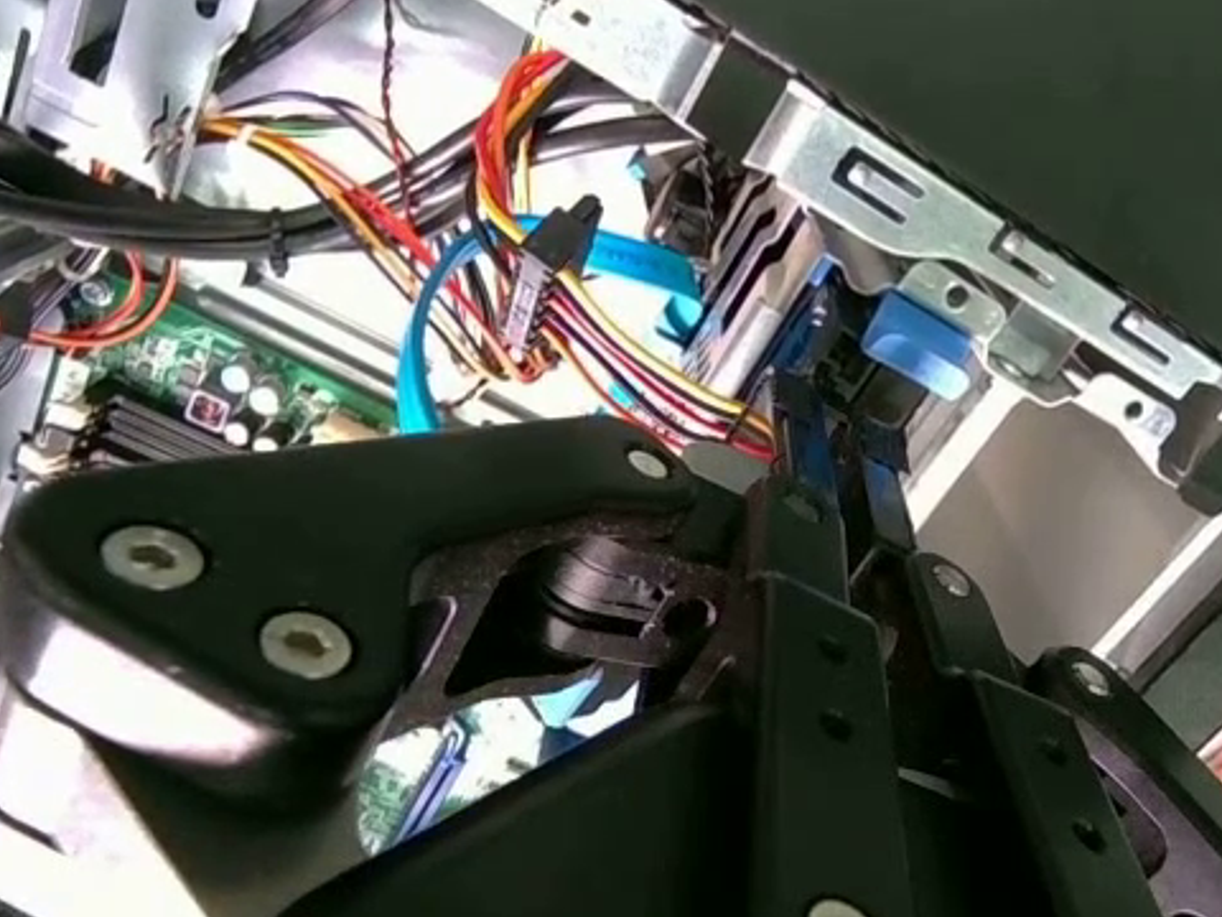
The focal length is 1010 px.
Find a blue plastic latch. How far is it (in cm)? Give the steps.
Pixel: (910, 340)
Edges: (873, 319), (971, 374)
Span in the image = sqrt((971 - 873)^2 + (374 - 319)^2) = 112 px
True span: about 1.7 cm
Depth = focal length * true span / span in the image = 1010 * 1.7 / 112 = 15.3 cm
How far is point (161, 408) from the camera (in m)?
0.304
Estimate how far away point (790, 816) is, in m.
0.072
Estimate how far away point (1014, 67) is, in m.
0.123
